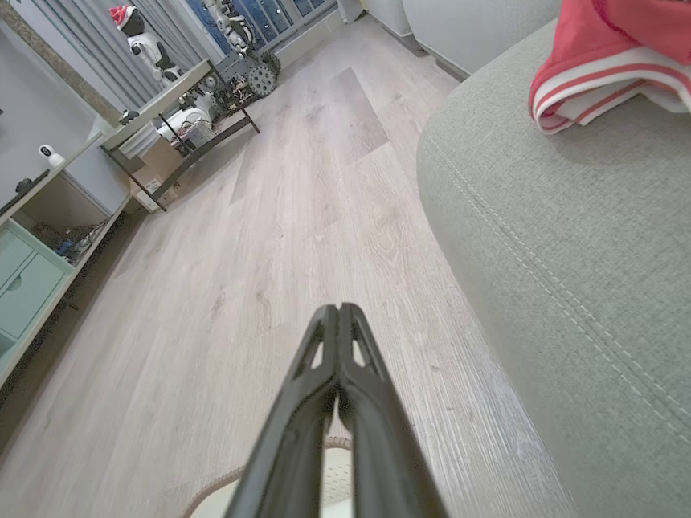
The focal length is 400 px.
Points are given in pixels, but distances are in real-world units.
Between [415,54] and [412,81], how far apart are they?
0.953ft

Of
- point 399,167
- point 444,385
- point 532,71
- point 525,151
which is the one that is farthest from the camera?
point 399,167

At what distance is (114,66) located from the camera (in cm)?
307.4

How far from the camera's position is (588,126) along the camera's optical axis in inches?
11.01

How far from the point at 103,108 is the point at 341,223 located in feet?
7.590

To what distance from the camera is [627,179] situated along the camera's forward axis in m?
0.238

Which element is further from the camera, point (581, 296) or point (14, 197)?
point (14, 197)

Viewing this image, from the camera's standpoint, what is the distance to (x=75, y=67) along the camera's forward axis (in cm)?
272.4

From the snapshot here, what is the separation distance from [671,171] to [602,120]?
2.74 inches

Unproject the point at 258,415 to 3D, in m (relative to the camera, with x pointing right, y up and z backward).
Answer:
(-0.169, -0.306, -0.780)

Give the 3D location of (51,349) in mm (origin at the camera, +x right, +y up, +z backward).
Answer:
(-1288, -401, -1717)

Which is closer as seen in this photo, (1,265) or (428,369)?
(428,369)

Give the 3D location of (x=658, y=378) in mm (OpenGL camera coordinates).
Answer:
(139, -53, -181)

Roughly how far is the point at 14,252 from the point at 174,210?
778 mm

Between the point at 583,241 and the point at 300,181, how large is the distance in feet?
4.313

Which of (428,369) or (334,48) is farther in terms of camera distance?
(334,48)

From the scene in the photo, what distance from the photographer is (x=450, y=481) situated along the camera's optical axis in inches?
20.46

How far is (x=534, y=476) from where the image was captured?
477mm

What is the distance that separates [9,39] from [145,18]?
98.1 cm

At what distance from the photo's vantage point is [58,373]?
1.481 metres

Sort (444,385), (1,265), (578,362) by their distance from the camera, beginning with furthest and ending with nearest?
(1,265), (444,385), (578,362)

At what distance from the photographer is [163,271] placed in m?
1.610

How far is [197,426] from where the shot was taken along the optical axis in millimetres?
855
